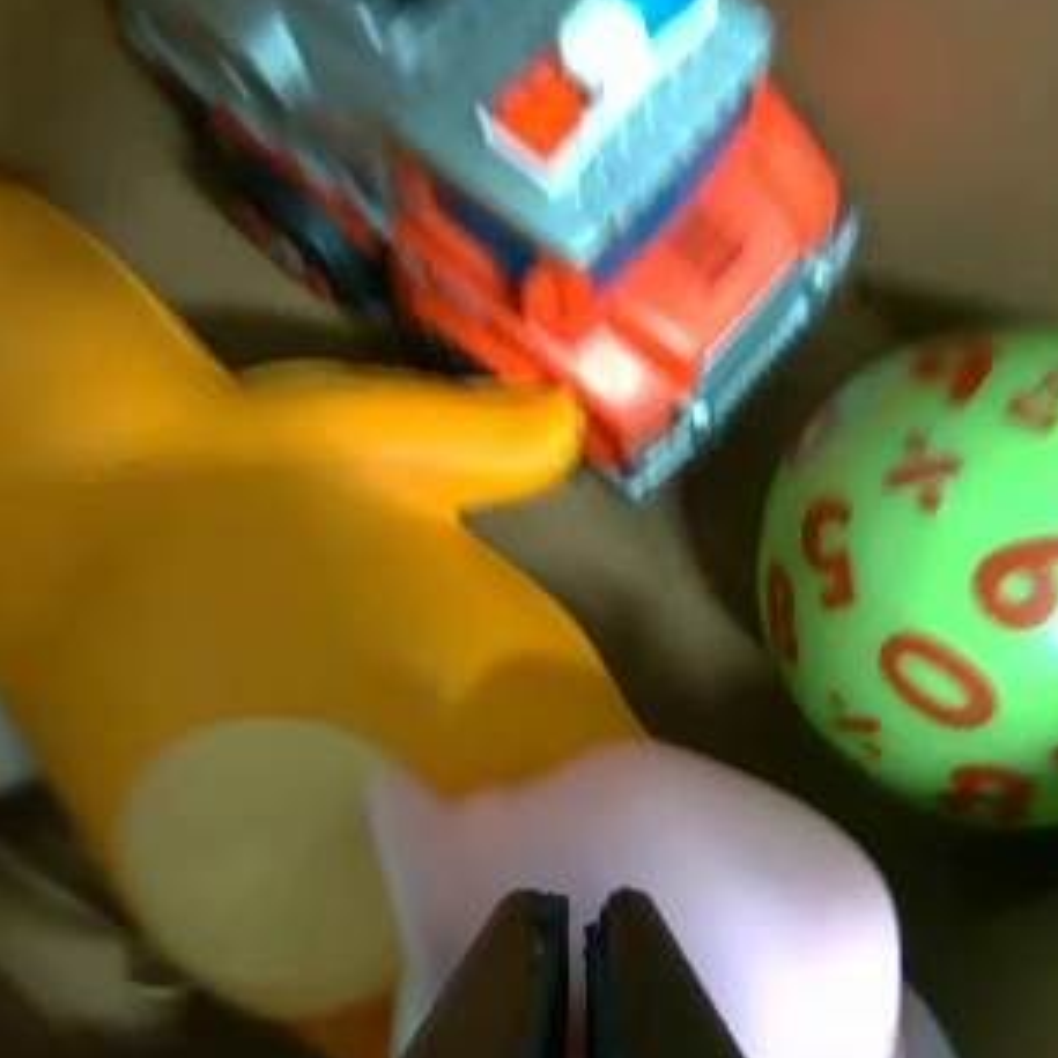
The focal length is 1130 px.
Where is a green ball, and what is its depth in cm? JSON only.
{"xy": [1021, 567], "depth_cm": 12.6}
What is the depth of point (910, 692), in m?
0.135
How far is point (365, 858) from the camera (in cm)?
12.0
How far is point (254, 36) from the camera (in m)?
0.133
